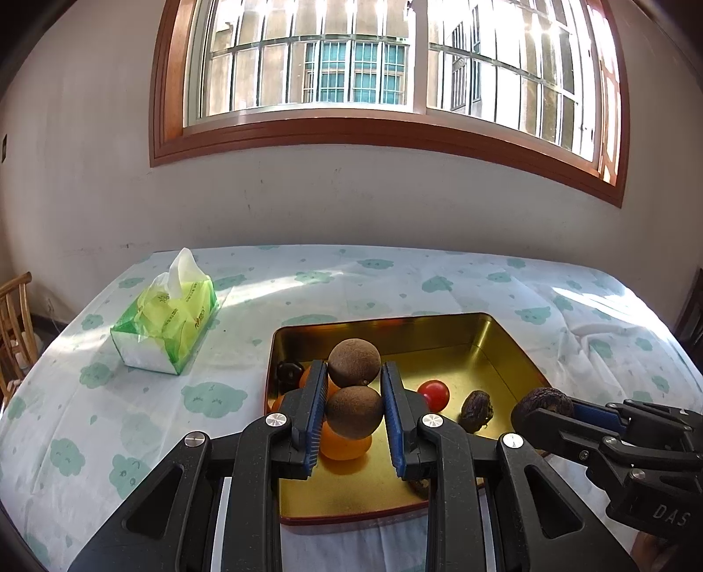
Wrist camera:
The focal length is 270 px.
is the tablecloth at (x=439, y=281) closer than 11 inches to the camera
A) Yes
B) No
B)
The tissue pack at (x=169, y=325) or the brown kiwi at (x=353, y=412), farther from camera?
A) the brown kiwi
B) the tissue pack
B)
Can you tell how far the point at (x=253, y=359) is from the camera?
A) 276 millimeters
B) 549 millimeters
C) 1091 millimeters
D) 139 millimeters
A)
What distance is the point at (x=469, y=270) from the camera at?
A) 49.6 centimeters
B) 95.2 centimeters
A)
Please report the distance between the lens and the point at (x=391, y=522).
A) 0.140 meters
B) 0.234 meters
A)
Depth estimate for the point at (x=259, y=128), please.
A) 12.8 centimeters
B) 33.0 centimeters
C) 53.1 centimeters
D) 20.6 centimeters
C)
